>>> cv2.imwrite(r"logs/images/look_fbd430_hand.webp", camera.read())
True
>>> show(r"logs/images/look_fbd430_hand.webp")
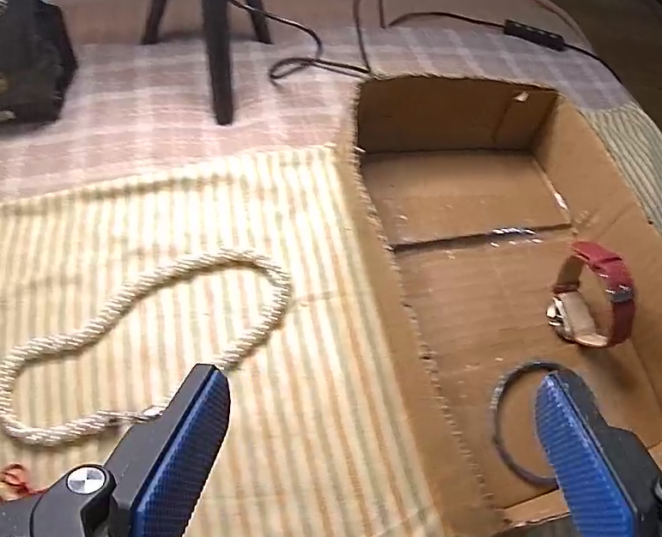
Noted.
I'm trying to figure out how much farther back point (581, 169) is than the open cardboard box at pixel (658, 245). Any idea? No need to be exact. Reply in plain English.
Point (581, 169) is farther by 6 cm.

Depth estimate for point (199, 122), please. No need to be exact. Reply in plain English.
Maybe 36 cm.

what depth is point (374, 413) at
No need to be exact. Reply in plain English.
26 cm.

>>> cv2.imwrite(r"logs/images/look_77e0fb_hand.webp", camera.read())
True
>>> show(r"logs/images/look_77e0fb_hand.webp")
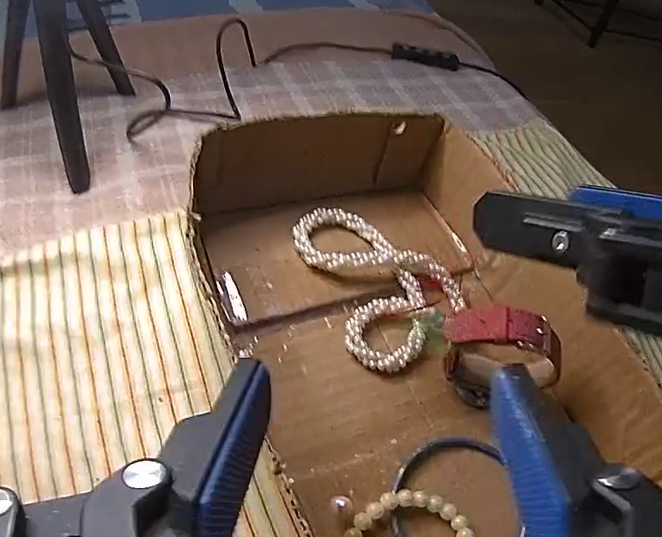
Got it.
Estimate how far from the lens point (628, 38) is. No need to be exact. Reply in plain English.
Roughly 168 cm.

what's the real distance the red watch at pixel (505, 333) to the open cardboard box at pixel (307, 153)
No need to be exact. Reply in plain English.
Somewhere around 15 cm.

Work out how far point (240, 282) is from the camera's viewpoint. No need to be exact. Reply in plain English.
It's 28 cm away.

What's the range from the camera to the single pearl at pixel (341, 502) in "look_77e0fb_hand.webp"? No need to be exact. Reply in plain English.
I'd estimate 22 cm.

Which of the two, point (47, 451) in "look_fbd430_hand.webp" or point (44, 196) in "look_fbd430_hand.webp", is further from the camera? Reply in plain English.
The farther one is point (44, 196) in "look_fbd430_hand.webp".

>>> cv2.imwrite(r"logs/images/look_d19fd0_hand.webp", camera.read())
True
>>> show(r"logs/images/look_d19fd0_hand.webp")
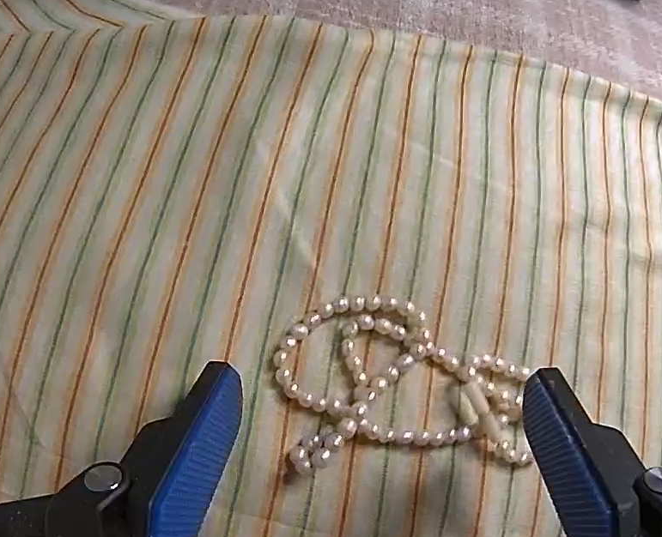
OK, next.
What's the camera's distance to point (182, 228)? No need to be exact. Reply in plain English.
Approximately 14 cm.

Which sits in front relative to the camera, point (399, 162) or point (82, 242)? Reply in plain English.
I'd say point (82, 242).

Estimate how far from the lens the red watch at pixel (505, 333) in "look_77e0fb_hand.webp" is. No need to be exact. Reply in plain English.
I'd estimate 22 cm.

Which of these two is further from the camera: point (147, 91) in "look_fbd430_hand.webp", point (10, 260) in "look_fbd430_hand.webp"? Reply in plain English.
Point (147, 91) in "look_fbd430_hand.webp" lies farther out.

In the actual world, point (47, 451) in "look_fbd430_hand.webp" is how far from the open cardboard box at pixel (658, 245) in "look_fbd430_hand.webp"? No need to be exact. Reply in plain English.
Straight line: 35 cm.

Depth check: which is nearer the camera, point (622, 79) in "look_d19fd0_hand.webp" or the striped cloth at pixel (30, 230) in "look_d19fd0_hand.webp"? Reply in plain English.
That would be the striped cloth at pixel (30, 230) in "look_d19fd0_hand.webp".

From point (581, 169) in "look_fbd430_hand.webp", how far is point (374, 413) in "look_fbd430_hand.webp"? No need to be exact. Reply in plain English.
Roughly 22 cm in a straight line.

